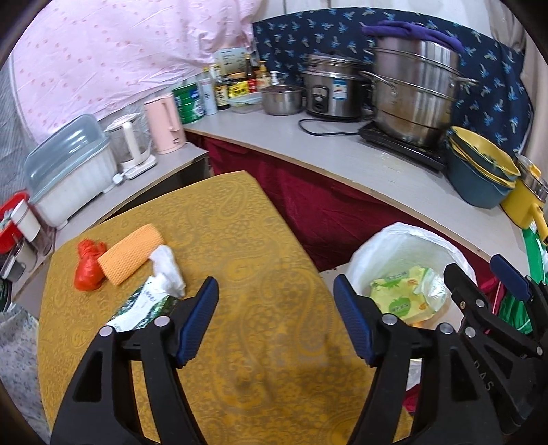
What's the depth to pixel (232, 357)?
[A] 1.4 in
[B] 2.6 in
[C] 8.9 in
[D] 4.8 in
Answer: [C]
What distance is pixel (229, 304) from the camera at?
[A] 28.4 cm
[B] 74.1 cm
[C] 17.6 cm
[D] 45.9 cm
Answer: [A]
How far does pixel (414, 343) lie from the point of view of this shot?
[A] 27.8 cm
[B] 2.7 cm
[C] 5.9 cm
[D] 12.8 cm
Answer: [C]
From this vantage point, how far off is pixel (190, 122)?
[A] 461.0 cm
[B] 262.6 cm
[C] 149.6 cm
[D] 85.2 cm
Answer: [D]
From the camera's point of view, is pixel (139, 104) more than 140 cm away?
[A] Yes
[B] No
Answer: [B]
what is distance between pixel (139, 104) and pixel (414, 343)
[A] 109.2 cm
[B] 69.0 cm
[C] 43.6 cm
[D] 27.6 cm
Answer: [A]
